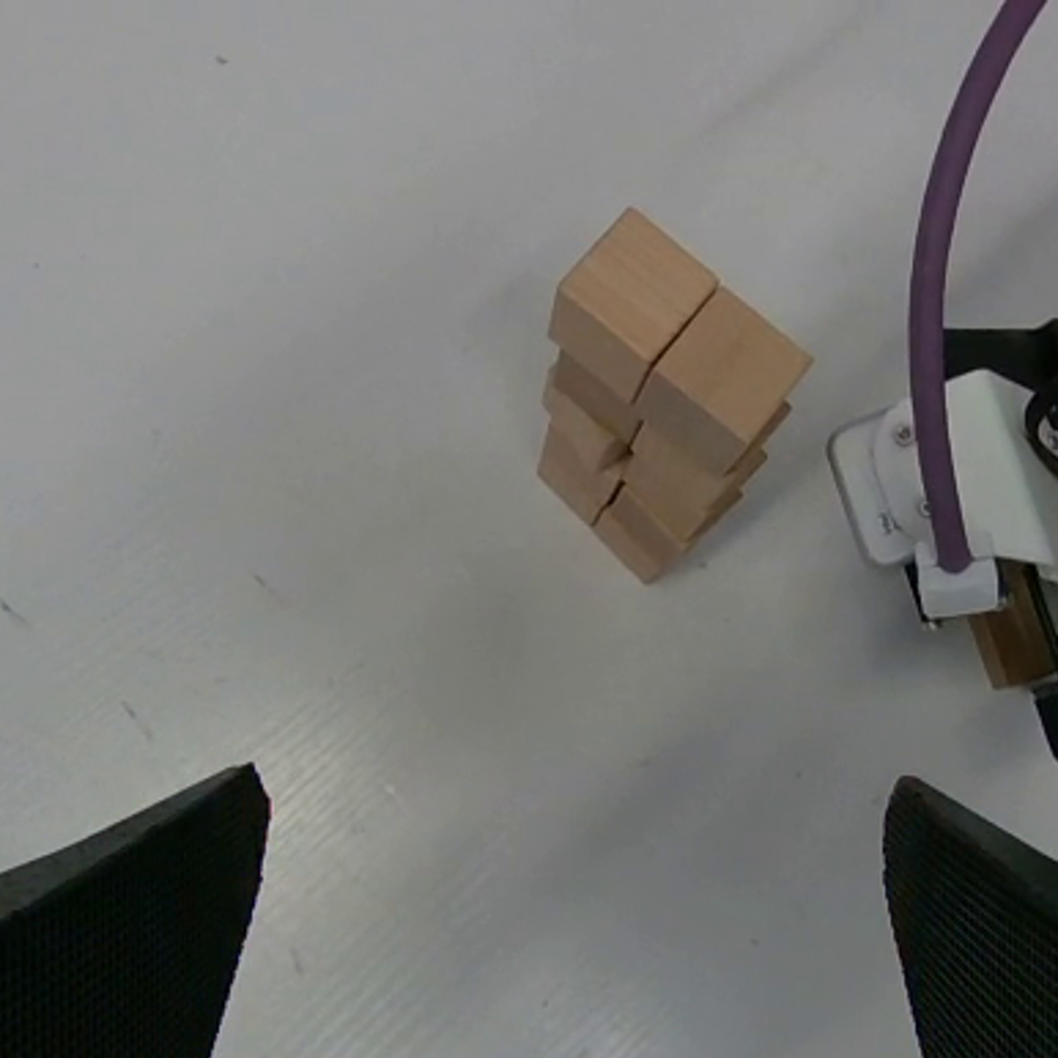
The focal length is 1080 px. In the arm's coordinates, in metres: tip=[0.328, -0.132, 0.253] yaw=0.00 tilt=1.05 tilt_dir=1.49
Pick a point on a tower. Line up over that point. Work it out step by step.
Tower: pixel (664, 412)
Spot straight below the gripper: (507, 822)
Error right in the picture ≈ 0.034 m
Error up in the picture ≈ 0.104 m
Picture right, in the arm's axes = (cos(yaw), sin(yaw)) = (cos(0.00), sin(0.00)) = (1.000, 0.000)
Picture up, in the arm's axes = (-sin(yaw), cos(yaw)) = (0.000, 1.000)
Move = error right · picture right + error up · picture up = 0.034 · (1.000, 0.000) + 0.104 · (0.000, 1.000) = (0.034, 0.104) m
New position = tip + move = (0.328, -0.132) + (0.034, 0.104) = (0.362, -0.028) m
Distance to move = √(0.034² + 0.104²) = 0.109 m
Lined up already (within 0.02 m)? 0.109 ≥ 0.02, so no
